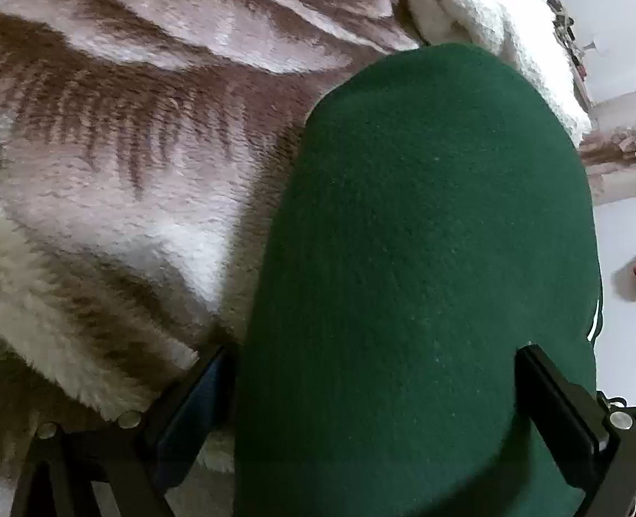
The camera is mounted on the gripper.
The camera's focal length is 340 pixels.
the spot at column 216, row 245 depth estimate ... 13.1 cm
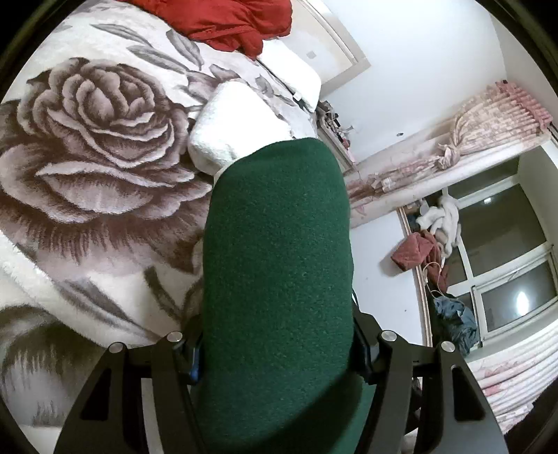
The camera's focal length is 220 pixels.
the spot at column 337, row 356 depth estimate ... 7.3 cm
